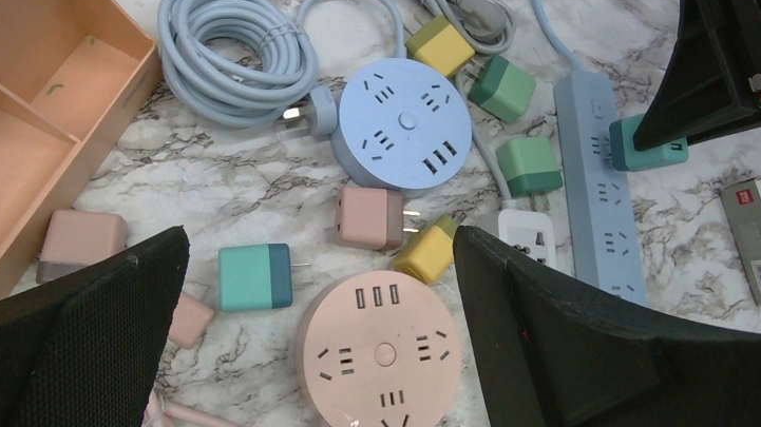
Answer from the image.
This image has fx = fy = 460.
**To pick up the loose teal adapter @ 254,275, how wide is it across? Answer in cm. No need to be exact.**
5 cm

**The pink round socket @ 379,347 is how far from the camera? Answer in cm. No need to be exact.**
29 cm

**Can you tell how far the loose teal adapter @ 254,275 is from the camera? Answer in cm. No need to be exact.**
29 cm

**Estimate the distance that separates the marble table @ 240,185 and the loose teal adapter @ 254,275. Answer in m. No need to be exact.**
0.07 m

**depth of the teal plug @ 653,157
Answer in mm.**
341 mm

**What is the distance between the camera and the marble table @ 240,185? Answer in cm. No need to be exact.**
33 cm

